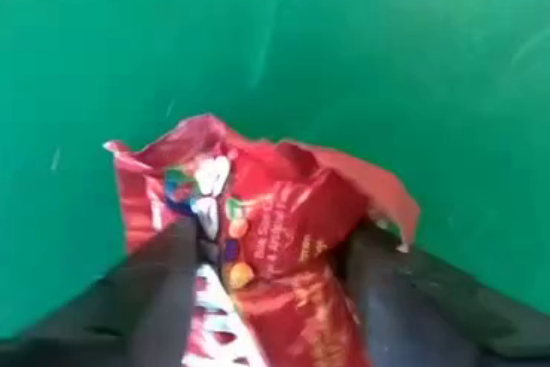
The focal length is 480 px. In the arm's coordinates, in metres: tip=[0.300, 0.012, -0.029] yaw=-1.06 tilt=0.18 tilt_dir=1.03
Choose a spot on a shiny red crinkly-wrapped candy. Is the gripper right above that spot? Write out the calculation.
Shiny red crinkly-wrapped candy: at (248, 234)
Going straight down, the gripper lands at: (274, 240)
Gap right in the picture ≈ -0.005 m
Gap up in the picture ≈ 0.006 m
Picture right, in the arm's axes = (cos(yaw), sin(yaw)) = (cos(-1.06), sin(-1.06)) = (0.489, -0.872)
Picture up, in the arm's axes = (-sin(yaw), cos(yaw)) = (0.872, 0.489)
Move = gap right × picture right + gap up × picture up = -0.005 × (0.489, -0.872) + 0.006 × (0.872, 0.489) = (0.003, 0.007) m
New position = tip + move = (0.300, 0.012) + (0.003, 0.007) = (0.303, 0.019) m
Length of the move = √(0.003² + 0.007²) = 0.008 m
Lined up (within 0.02 m)? 0.008 < 0.02, so yes
